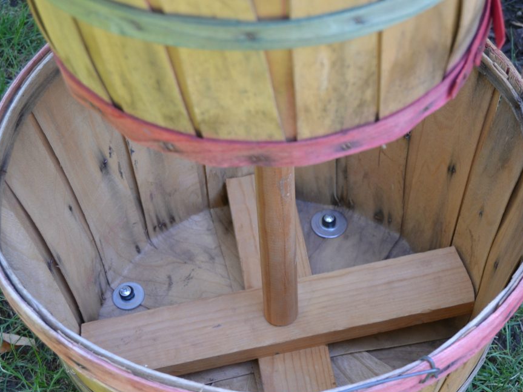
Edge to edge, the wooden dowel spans 0.028 m.
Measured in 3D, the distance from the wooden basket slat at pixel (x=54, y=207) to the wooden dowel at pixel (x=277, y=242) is 0.216 m.
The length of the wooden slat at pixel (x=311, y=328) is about 0.343 m.
